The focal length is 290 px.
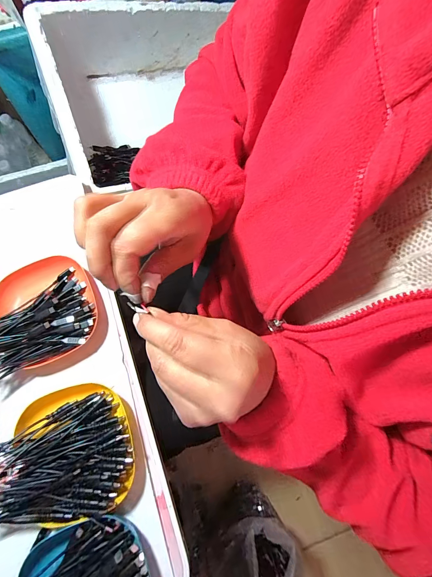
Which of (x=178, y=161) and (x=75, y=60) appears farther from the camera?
(x=75, y=60)

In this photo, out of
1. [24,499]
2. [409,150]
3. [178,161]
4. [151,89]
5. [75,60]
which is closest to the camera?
[409,150]

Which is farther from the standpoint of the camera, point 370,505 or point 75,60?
point 75,60

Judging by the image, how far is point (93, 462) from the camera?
34.2 centimetres

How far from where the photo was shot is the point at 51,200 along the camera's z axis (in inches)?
17.55

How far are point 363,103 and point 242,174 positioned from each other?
0.111 meters

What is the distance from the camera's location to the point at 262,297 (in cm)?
27.4

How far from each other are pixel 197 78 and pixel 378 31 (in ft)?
0.686

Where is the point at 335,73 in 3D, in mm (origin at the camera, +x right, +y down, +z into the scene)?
(77, -144, 187)

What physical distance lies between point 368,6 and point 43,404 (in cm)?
47.9

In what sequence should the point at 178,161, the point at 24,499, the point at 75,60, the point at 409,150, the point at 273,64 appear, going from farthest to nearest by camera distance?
the point at 75,60, the point at 24,499, the point at 178,161, the point at 273,64, the point at 409,150

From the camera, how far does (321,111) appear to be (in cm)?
19.7

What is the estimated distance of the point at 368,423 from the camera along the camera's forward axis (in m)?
0.256

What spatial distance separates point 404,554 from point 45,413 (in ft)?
1.220

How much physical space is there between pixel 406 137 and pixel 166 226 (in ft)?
0.465

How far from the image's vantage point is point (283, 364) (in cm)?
23.2

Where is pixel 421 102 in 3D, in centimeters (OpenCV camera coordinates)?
(10.1, -9.6, 14.9)

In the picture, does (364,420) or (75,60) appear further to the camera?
(75,60)

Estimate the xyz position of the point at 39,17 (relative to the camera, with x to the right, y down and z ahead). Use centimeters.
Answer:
(-29.7, -45.6, 40.2)

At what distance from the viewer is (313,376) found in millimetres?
235

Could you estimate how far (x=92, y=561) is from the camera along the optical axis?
34.0 cm

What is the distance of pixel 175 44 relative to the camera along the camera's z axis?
59.0 cm

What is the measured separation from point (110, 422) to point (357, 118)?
1.298 feet
